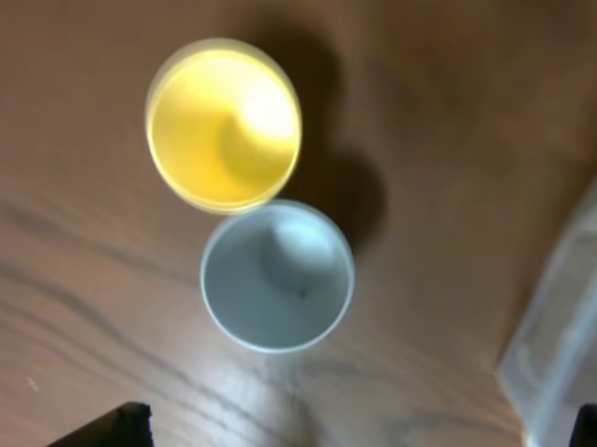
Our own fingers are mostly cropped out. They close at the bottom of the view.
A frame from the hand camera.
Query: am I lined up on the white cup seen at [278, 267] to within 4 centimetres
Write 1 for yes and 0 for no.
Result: 0
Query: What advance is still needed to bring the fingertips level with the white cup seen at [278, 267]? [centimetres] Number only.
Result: 22.1
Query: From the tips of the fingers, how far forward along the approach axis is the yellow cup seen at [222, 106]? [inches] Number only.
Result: 9.2
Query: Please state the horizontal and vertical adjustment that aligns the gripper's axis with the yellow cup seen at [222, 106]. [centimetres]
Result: 8.2 left, 2.7 up
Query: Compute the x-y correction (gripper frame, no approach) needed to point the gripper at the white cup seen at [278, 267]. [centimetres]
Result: 5.3 left, 7.6 down
